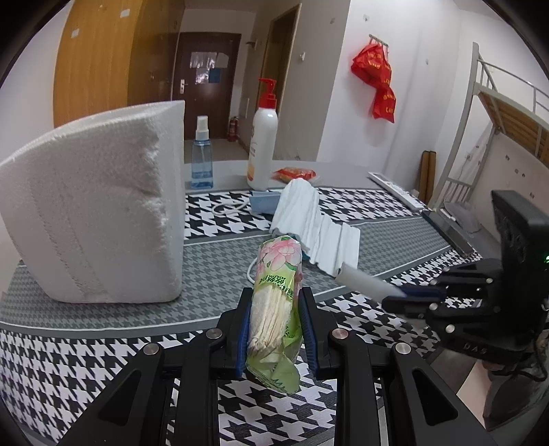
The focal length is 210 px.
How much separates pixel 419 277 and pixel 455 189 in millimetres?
1532

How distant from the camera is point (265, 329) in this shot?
0.269ft

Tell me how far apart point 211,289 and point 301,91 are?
5.811ft

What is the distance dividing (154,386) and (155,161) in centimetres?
11.2

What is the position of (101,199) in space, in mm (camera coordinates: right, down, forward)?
(-108, -24, 96)

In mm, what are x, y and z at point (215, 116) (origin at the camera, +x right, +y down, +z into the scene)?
(-1057, -2113, 3124)

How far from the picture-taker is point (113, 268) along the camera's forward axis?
130mm

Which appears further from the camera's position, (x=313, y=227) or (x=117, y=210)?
(x=313, y=227)

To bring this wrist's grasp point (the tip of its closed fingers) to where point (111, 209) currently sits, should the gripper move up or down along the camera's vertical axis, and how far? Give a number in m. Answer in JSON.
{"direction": "up", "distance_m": 0.053}

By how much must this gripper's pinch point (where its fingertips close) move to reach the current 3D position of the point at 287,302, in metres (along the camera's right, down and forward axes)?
(0.005, -0.005, -0.036)

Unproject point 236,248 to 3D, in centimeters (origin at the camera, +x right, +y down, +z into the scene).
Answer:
(-4.7, 1.2, 25.0)

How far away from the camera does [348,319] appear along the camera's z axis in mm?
193

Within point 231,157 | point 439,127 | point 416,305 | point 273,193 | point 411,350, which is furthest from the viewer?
point 231,157

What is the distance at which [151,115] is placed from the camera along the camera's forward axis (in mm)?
84

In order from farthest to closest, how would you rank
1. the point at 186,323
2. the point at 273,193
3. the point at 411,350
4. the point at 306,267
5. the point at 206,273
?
1. the point at 273,193
2. the point at 306,267
3. the point at 206,273
4. the point at 186,323
5. the point at 411,350

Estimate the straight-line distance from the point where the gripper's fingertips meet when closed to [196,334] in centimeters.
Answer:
8.8

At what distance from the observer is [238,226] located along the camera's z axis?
0.284 metres

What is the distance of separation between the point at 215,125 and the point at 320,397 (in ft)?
12.814

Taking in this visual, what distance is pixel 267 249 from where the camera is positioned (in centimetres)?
12.1

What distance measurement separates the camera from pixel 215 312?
18.0 cm

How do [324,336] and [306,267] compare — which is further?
[306,267]

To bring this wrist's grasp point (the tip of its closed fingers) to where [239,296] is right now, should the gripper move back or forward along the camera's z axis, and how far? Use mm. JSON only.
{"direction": "forward", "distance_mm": 68}

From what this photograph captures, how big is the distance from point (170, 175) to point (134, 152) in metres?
0.061

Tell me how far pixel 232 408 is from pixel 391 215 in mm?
424

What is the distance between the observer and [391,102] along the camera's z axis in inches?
45.42

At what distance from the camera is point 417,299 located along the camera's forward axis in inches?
5.58

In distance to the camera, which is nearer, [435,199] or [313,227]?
[313,227]
